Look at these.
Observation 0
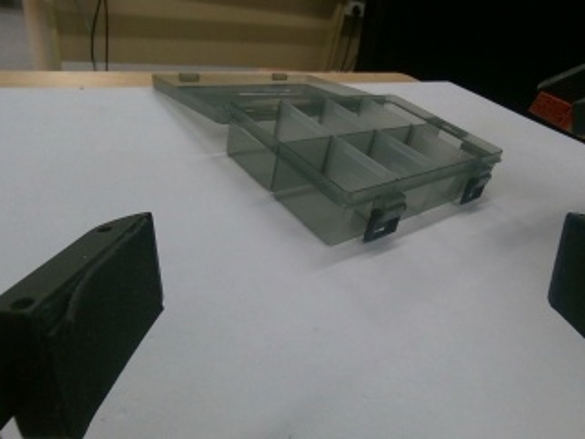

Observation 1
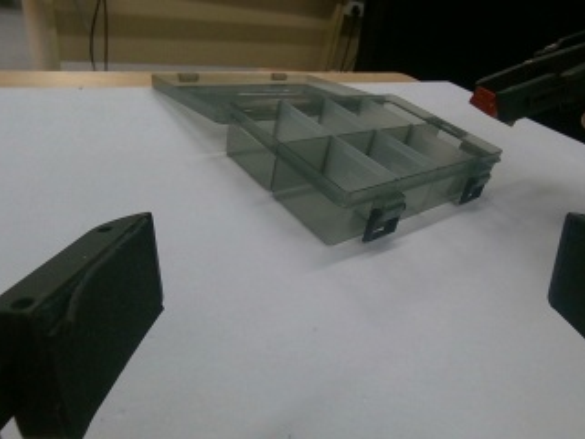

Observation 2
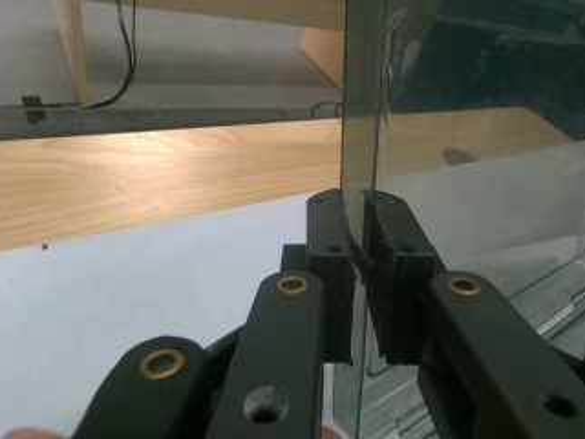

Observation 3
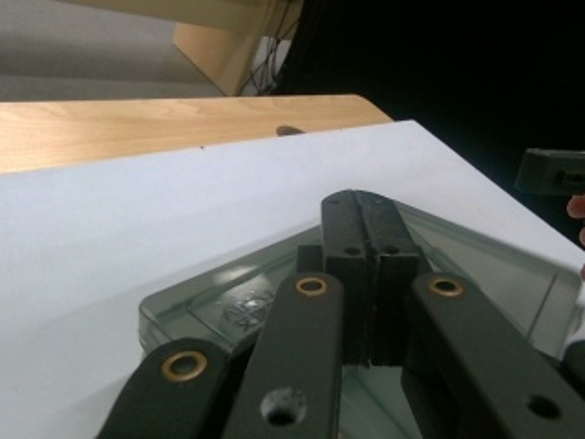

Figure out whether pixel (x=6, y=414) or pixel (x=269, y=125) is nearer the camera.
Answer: pixel (x=6, y=414)
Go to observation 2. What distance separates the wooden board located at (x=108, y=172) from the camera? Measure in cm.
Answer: 24.8
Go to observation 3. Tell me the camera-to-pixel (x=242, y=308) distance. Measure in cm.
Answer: 18.0
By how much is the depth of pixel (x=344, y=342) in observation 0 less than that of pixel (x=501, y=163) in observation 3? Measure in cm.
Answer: 86.6
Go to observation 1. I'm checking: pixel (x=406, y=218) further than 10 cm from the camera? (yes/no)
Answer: Yes.
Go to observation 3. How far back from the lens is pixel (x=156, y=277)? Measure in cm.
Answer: 22.2
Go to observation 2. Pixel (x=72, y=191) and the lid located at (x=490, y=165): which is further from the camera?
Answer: pixel (x=72, y=191)
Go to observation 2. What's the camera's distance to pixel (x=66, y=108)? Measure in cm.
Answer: 133.4
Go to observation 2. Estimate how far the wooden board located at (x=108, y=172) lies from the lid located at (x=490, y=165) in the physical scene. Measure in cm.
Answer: 21.3
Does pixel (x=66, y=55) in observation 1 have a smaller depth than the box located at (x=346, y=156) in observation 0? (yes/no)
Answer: No.
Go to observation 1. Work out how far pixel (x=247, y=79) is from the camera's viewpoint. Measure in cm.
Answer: 45.4
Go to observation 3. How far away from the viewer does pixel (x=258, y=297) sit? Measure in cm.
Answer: 18.5
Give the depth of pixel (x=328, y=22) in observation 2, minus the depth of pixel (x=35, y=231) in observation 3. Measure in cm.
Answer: 132.4
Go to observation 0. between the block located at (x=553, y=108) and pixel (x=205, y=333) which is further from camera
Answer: block located at (x=553, y=108)
